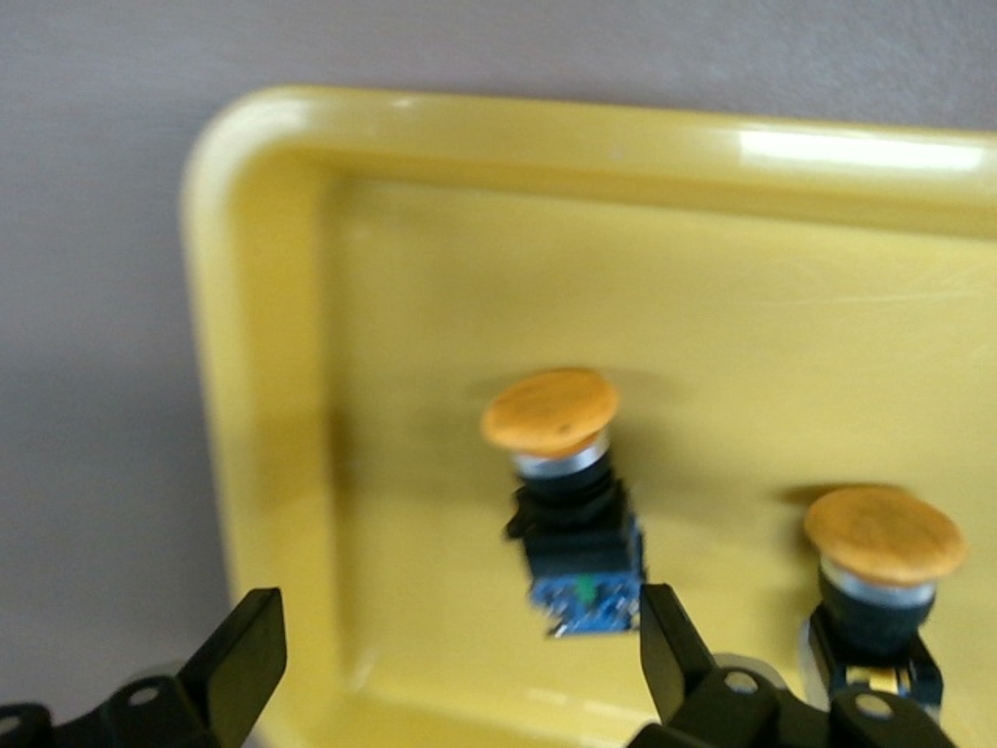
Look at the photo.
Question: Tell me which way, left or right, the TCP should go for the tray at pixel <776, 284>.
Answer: Right.

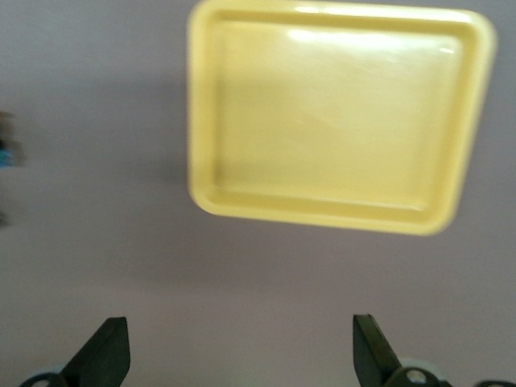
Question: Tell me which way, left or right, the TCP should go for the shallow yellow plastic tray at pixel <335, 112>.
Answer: Right.

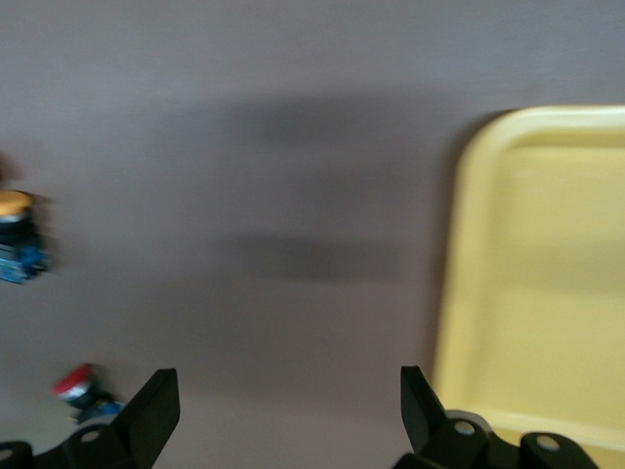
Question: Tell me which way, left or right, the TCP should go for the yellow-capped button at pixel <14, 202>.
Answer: Left.

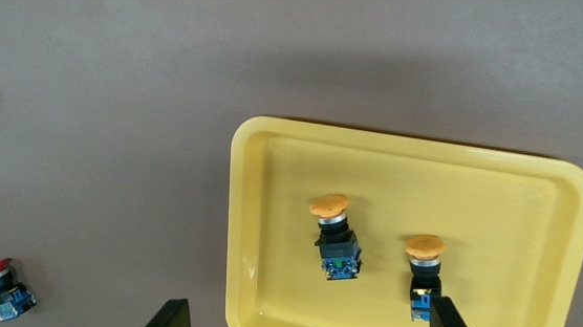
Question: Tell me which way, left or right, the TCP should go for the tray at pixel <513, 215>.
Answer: Right.

